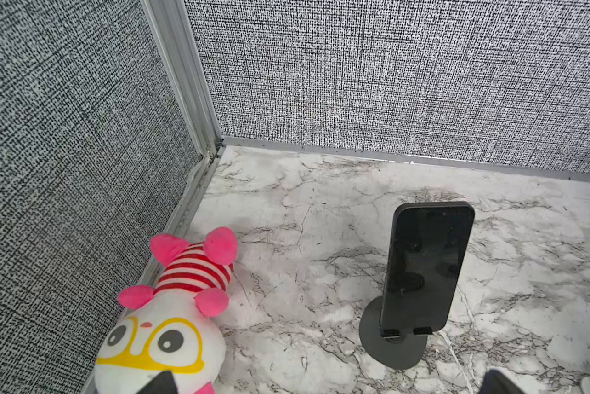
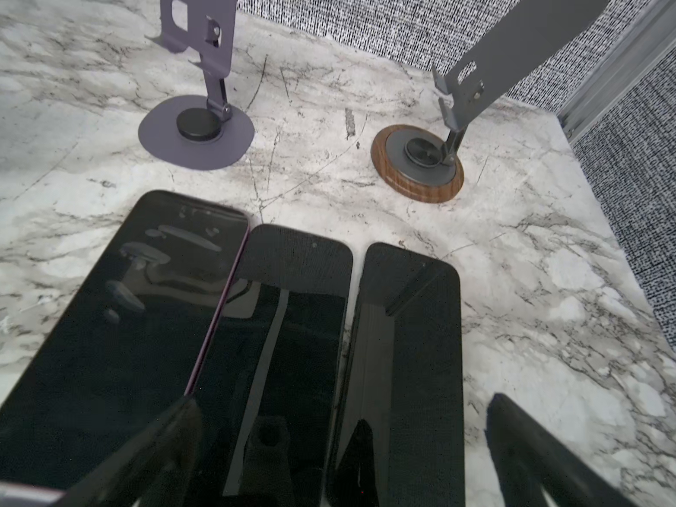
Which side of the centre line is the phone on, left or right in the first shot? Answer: Right.
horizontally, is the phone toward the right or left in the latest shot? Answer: Left.
